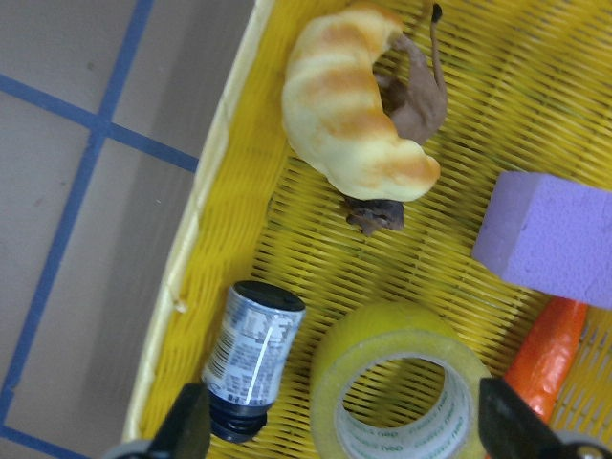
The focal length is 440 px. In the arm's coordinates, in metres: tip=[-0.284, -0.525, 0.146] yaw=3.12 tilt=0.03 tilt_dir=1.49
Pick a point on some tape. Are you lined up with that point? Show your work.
Tape: pixel (379, 334)
Spot straight below the gripper: (327, 291)
Error right in the image ≈ 0.027 m
Error up in the image ≈ -0.012 m
Image right, in the arm's axes = (cos(yaw), sin(yaw)) = (cos(3.12), sin(3.12)) = (-1.000, 0.022)
Image up, in the arm's axes = (-sin(yaw), cos(yaw)) = (-0.022, -1.000)
Move = error right * image right + error up * image up = 0.027 * (-1.000, 0.022) + (-0.012) * (-0.022, -1.000) = (-0.027, 0.013) m
Goal = tip + move = (-0.284, -0.525) + (-0.027, 0.013) = (-0.311, -0.512) m
Length of the move = sqrt((-0.027)^2 + 0.013^2) = 0.030 m
Lined up (within 0.02 m)? 0.030 >= 0.02, so no
